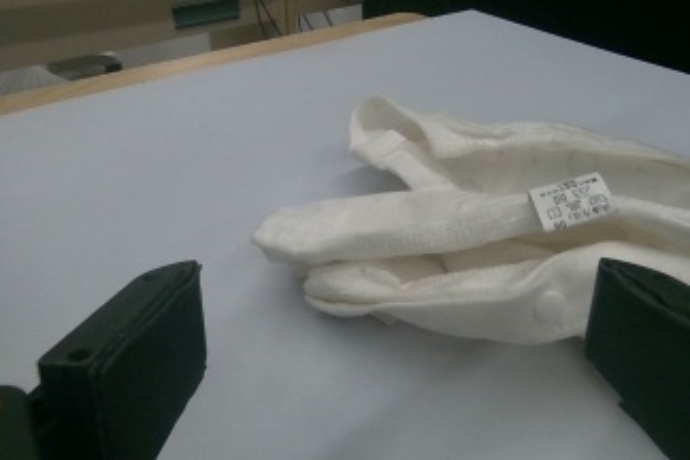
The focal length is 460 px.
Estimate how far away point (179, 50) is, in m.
1.828
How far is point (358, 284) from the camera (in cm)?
16.1
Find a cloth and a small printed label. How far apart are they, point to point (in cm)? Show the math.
Cloth: pixel (488, 277), depth ≈ 12.8 cm
Small printed label: pixel (567, 201), depth ≈ 11.9 cm
Gap in the image plane ≈ 2.7 cm
Depth gap = 12.8 − 11.9 = 0.9 cm
Distance = √(gap in the image plane² + depth gap²) = √(2.7² + 0.9²) = 2.8 cm
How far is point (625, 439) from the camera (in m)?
0.150
